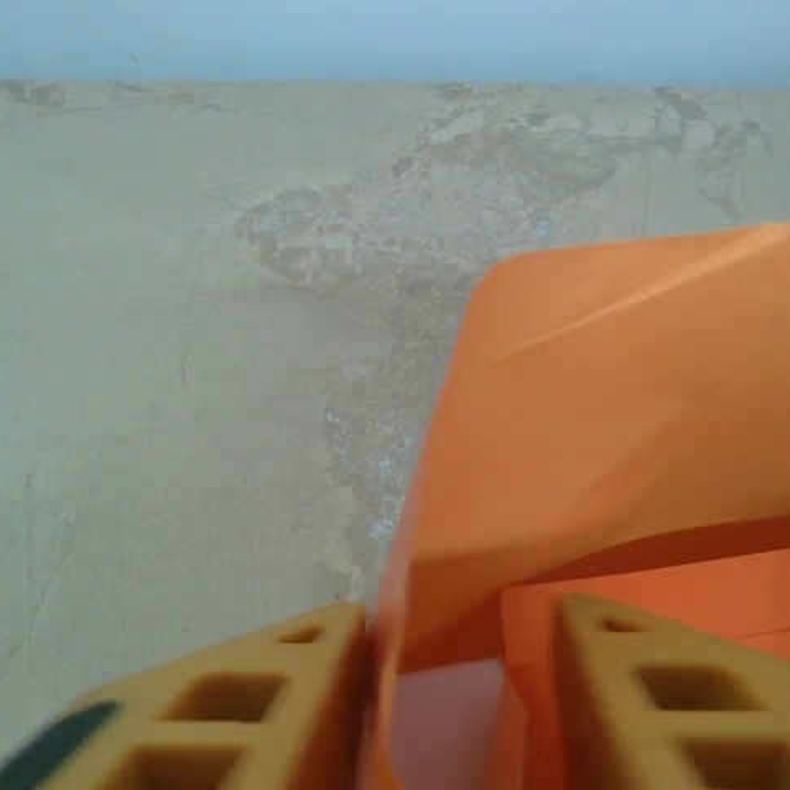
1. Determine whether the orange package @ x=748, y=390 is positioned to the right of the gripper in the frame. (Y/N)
Y.
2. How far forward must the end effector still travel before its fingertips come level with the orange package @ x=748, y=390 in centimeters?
1.2 centimeters.
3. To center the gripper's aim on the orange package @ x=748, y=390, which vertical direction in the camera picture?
Up.
